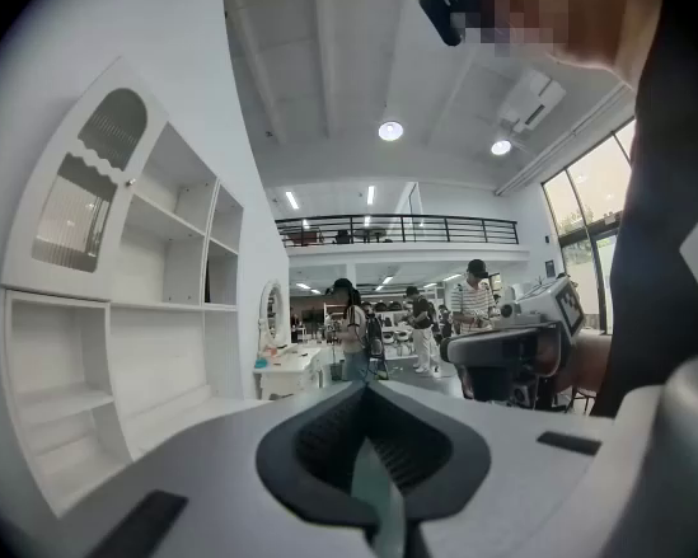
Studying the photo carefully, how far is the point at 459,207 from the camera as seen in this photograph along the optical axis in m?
4.994

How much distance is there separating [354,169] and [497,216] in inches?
181.25

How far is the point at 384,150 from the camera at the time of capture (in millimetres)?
4616

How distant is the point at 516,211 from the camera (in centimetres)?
468.5

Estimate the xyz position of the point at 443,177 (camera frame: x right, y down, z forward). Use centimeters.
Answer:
(262.7, -296.0, 477.4)

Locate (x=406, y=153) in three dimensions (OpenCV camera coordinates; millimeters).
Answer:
(1500, -3486, 4624)

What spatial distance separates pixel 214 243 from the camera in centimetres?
84.1

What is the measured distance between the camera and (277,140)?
4.443 metres

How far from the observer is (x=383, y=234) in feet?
16.103

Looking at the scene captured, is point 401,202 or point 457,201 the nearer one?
point 457,201

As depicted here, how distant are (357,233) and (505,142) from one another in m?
4.497

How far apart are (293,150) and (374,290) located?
4.714 metres

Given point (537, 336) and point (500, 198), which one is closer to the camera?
point (537, 336)

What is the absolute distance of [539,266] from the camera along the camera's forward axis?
3.903 m

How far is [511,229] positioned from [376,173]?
4.513 m

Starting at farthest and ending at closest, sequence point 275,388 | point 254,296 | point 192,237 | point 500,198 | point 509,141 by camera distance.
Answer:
1. point 500,198
2. point 509,141
3. point 254,296
4. point 275,388
5. point 192,237

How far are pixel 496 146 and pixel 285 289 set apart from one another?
5775mm

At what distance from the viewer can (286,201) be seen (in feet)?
18.439

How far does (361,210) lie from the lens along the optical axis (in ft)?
19.508

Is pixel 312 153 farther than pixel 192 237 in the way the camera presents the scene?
Yes

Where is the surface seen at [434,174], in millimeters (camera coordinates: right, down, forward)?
(2350, -2997, 4773)

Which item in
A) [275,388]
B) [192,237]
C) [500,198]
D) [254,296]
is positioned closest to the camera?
[192,237]

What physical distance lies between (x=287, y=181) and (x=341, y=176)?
142.5cm
